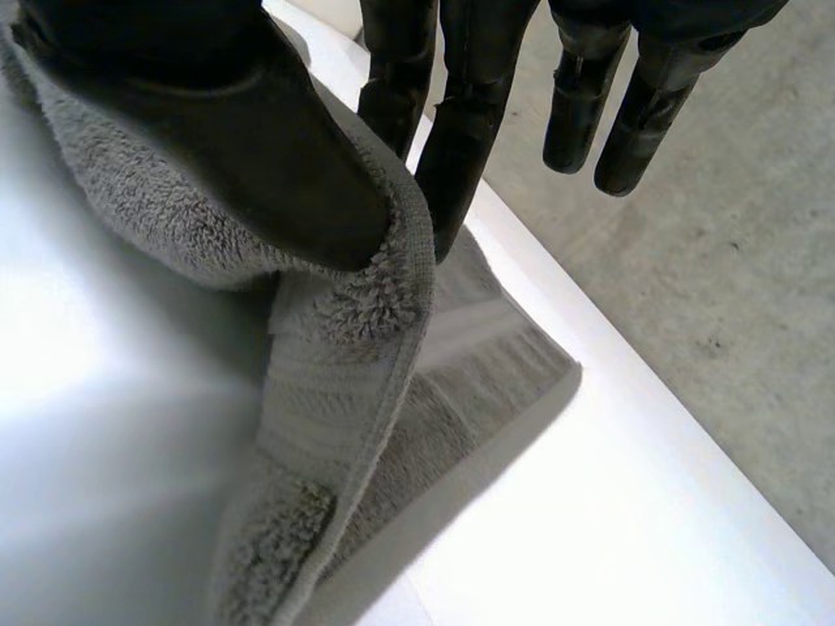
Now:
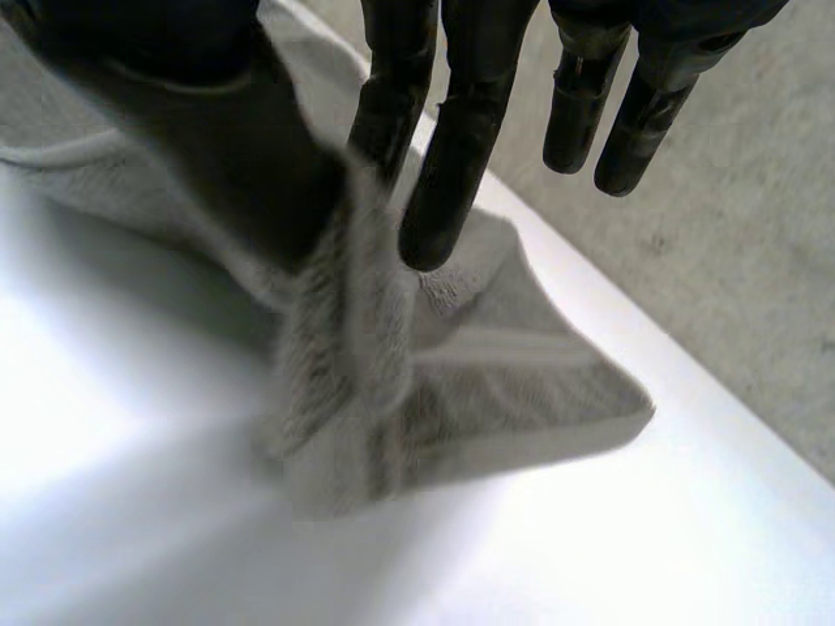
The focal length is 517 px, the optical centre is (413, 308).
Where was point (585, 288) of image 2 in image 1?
[636, 386]
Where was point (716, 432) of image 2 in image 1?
[771, 565]
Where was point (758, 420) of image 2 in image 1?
[808, 549]
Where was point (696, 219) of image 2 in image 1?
[757, 328]
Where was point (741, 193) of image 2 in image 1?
[809, 309]
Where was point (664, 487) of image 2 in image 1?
out of view
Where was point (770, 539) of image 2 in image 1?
out of view
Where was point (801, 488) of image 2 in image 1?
out of view
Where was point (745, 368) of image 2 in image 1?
[797, 490]
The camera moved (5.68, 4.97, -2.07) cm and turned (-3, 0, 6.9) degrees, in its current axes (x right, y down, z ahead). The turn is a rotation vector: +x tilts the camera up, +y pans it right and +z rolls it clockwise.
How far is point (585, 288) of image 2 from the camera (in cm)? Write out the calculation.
Same point in image 1: (636, 386)
Lens distortion: small
With the camera's turn undone = (636, 386) rotated by (3, 0, -6.9) degrees = (641, 331)
Shift in x = 641 - 585 = 56 px
Pixels from centre = 641 - 413 = 228 px
Depth = (focal length * move right - pixels from centre * move ahead) / shift = (517 * 5.68 - 228 * (-2.07)) / 56 = (2936.56 - (-471.96)) / 56 = 3408.52 / 56 = 60.9 cm
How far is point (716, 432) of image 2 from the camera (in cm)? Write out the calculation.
Same point in image 1: (771, 565)
Lens distortion: small
With the camera's turn undone = (771, 565) rotated by (3, 0, -6.9) degrees = (789, 489)
Shift in x = 789 - 716 = 73 px
Pixels from centre = 789 - 413 = 376 px
Depth = (focal length * move right - pixels from centre * move ahead) / shift = (517 * 5.68 - 376 * (-2.07)) / 73 = (2936.56 - (-778.32)) / 73 = 3714.88 / 73 = 50.9 cm
